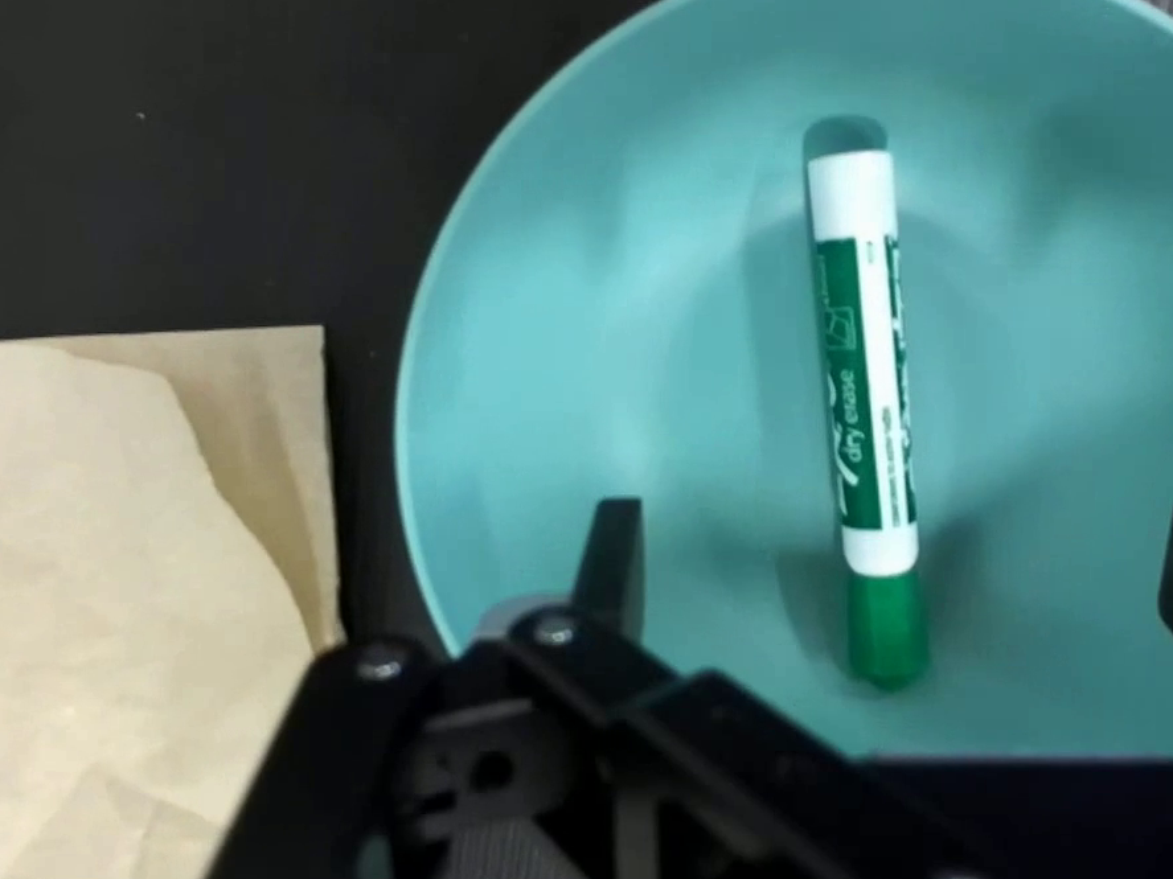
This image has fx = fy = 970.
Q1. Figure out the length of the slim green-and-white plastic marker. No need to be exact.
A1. 5 inches

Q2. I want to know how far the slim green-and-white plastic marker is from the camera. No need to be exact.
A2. 8 inches

